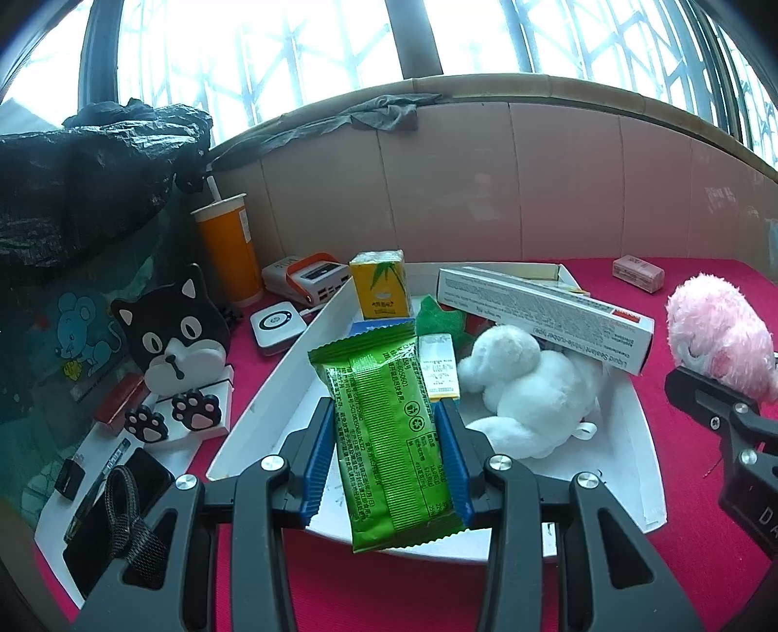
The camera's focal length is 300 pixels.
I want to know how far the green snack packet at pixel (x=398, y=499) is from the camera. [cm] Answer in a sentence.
From the lens, the green snack packet at pixel (x=398, y=499) is about 9.0 cm away.
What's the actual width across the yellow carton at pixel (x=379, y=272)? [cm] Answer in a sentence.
A gripper closing on the yellow carton at pixel (x=379, y=272) needs an opening of about 5.2 cm.
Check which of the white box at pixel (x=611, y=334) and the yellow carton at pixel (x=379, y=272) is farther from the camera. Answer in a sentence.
In terms of distance to the camera, between the white box at pixel (x=611, y=334) and the yellow carton at pixel (x=379, y=272) the larger belongs to the yellow carton.
